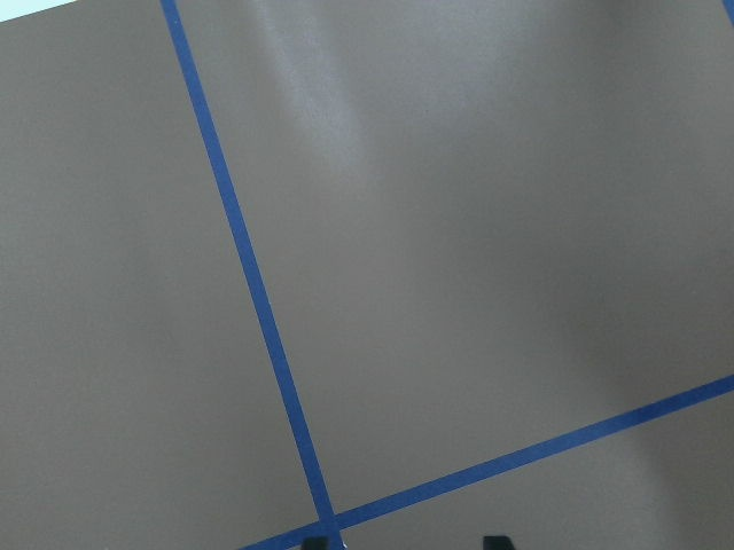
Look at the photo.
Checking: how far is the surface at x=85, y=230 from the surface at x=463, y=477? About 0.305 m.
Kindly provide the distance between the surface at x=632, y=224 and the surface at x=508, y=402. About 0.154 m.
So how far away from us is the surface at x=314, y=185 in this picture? About 0.372 m.
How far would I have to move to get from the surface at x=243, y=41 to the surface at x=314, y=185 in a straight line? About 0.118 m.
